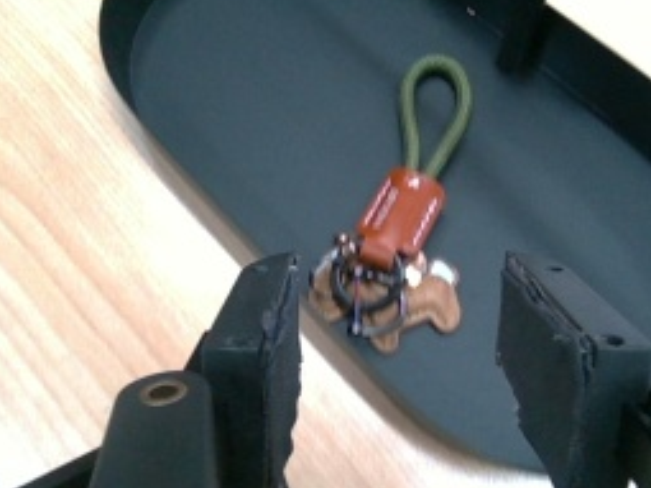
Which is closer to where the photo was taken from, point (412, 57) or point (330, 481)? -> Point (330, 481) is closest.
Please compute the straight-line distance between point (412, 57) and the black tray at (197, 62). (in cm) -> It comes to 9.8 cm.
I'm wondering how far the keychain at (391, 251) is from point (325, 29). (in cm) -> I'd say 11.9 cm.
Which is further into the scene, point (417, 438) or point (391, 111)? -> Point (391, 111) is the farther one.
